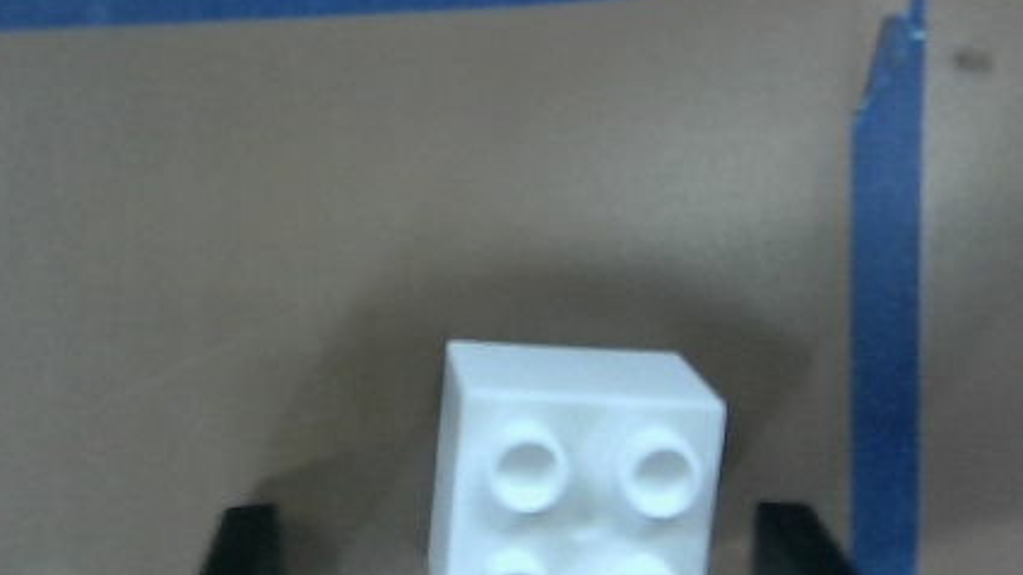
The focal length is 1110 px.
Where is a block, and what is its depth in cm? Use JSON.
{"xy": [581, 455], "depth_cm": 14.0}
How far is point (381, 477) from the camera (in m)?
0.157
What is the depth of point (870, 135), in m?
0.157
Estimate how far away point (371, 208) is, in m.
0.152
